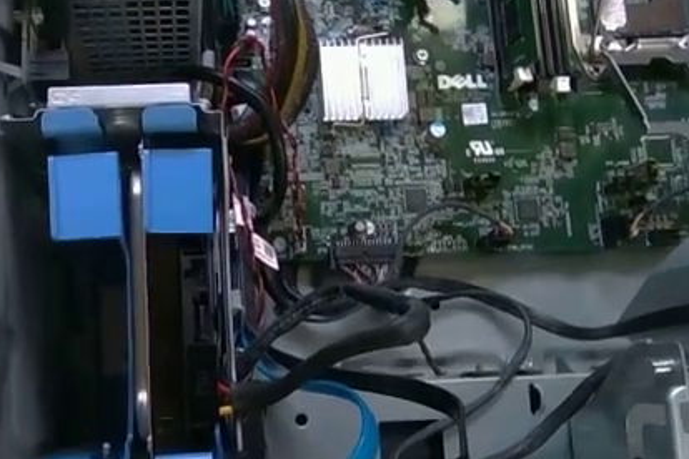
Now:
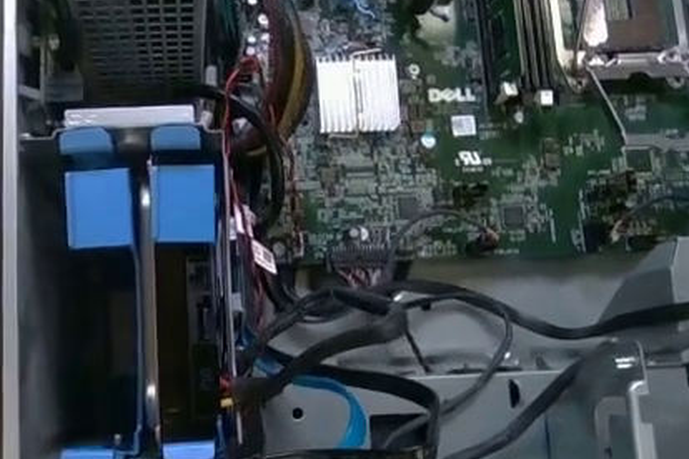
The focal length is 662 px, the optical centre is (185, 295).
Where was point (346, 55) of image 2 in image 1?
[352, 39]
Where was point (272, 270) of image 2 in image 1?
[273, 265]
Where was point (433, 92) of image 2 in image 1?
[443, 78]
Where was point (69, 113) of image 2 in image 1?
[52, 92]
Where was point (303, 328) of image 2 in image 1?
[308, 328]
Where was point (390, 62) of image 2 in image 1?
[397, 47]
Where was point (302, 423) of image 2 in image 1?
[306, 430]
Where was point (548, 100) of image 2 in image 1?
[565, 87]
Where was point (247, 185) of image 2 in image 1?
[246, 175]
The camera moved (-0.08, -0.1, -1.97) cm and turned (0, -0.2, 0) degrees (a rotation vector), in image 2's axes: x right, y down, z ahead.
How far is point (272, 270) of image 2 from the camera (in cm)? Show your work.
Same point in image 1: (273, 265)
Lens distortion: small
Without the rotation = (273, 265) rotated by (0, 0.2, 0) degrees = (275, 265)
Disparity in y = 265 - 270 = -5 px, too small to triangulate
Depth ≈ 30.9 cm
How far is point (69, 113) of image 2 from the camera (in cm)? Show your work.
Same point in image 1: (52, 92)
Lens distortion: small
Without the rotation = (52, 92) rotated by (0, 0.2, 0) degrees = (54, 92)
Disparity in y = 92 - 113 = -21 px
Pixels from centre = 92 - 295 = -203 px
Depth = (focal length · move down - pixels from centre · move ahead) / disparity = (662 · (-0.1) - (-203) · (-1.97)) / (-21) = (-66.2 - 399.91) / (-21) = -466.11 / (-21) = 22.2 cm
